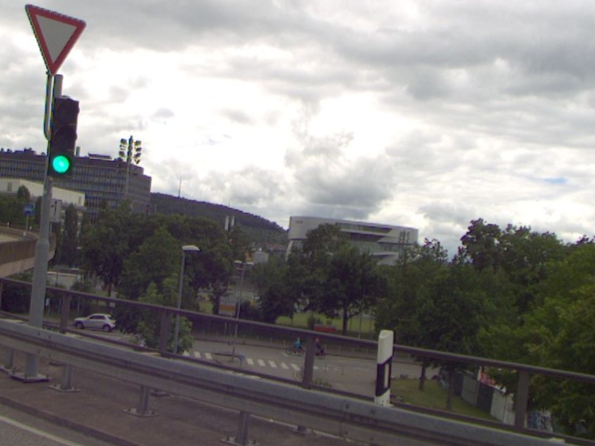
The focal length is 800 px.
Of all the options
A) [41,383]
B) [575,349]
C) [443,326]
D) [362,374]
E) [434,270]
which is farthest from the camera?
[362,374]

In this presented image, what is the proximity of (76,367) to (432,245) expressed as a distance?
188 ft

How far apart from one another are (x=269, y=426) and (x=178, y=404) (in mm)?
1218

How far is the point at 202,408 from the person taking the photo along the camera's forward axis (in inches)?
345

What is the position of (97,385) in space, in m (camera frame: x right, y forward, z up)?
(-2.43, 9.40, -1.89)

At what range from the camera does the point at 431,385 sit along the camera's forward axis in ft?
222

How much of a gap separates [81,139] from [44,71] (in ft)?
3.27

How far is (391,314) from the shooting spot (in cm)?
6173

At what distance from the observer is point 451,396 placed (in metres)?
55.2

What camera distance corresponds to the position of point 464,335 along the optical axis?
55741mm

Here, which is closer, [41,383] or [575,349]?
[41,383]

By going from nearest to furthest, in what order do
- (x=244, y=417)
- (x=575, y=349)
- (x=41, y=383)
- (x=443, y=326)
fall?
1. (x=244, y=417)
2. (x=41, y=383)
3. (x=575, y=349)
4. (x=443, y=326)

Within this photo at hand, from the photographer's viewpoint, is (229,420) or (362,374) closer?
(229,420)

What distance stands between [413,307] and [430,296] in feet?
22.2

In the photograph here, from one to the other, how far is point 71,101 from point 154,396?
340 centimetres

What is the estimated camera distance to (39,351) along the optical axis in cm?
864

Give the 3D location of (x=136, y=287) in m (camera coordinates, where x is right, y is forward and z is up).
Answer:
(-10.87, 52.59, -4.09)

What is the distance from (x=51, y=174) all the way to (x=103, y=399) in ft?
8.47

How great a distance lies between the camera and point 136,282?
165 ft

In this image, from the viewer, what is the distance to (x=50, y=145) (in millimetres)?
9197

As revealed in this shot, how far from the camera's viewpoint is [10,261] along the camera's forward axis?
3630 centimetres

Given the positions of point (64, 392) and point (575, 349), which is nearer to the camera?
point (64, 392)

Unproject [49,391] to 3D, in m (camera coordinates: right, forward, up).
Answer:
(-2.79, 8.66, -1.81)
